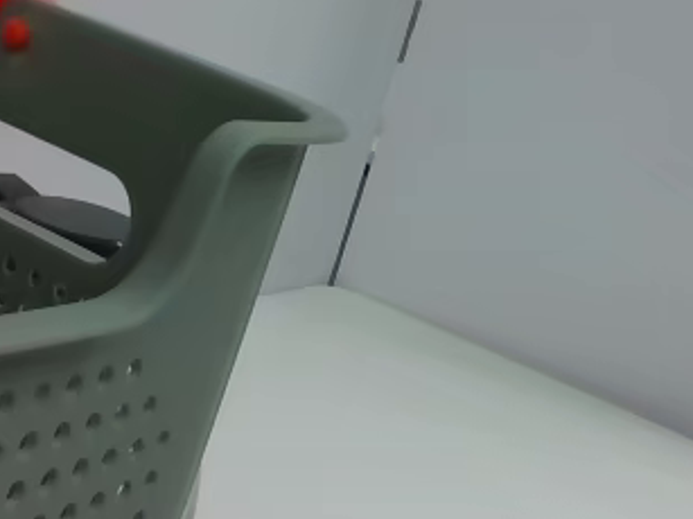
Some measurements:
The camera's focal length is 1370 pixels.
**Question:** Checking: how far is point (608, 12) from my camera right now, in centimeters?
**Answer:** 88.5 centimeters.

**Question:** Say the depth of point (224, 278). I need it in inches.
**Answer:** 11.6 inches.

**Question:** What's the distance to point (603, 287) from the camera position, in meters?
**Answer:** 0.906 meters.

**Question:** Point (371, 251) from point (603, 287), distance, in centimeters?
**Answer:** 16.3 centimeters.

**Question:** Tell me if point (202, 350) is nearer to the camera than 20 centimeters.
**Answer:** No.

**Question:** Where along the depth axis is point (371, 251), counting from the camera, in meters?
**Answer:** 0.962 meters.

